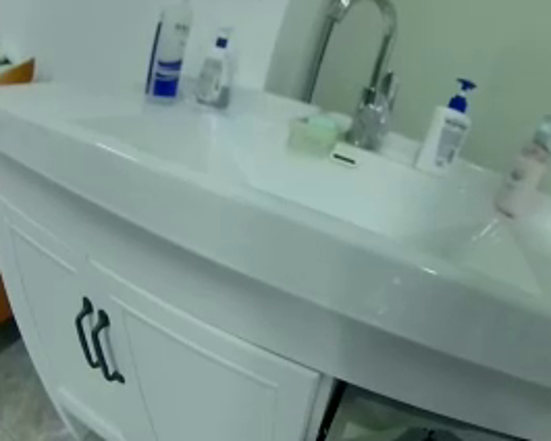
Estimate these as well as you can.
<question>Give the depth of the surface at column 246, row 267 relative to the camera. In centimeters, please. Spell it out.</question>
<answer>Twenty centimetres.</answer>
<question>Would the surface at column 152, row 435 be more than 100 centimetres from the camera in this shot? True or false?</question>
<answer>False.</answer>
<question>Give me the depth of the surface at column 163, row 306. In centimeters, please. Spell it out.</question>
<answer>Thirty-two centimetres.</answer>
<question>How far is the surface at column 450, row 352 from me, looking through this camera? In centimeters, please. Spell it out.</question>
<answer>Fourteen centimetres.</answer>
